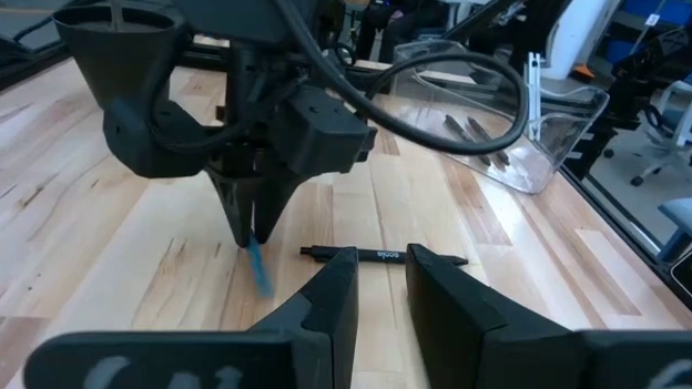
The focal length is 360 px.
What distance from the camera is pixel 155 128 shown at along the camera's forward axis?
0.192m

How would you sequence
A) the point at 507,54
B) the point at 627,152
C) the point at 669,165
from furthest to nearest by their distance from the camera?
the point at 627,152
the point at 669,165
the point at 507,54

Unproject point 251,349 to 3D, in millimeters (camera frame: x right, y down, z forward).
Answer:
(-9, 15, 35)

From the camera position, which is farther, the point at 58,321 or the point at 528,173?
the point at 528,173

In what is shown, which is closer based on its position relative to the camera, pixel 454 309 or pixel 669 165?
pixel 454 309

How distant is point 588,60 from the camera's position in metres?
3.746

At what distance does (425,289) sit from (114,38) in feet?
1.423

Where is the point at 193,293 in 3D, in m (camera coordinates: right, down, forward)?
(-0.107, 0.070, 0.252)

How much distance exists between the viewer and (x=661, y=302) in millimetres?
318

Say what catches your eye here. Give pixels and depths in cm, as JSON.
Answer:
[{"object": "slim black pen", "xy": [384, 256], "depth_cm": 30.2}]

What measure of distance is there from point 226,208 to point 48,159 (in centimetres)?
21.8

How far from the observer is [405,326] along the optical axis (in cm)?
25.7

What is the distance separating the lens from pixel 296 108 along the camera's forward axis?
0.660 ft

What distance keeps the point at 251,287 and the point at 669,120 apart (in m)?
3.333

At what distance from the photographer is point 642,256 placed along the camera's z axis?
36.8cm

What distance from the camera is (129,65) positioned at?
402mm

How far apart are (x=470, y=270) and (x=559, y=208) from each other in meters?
0.185

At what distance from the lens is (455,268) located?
0.087 m
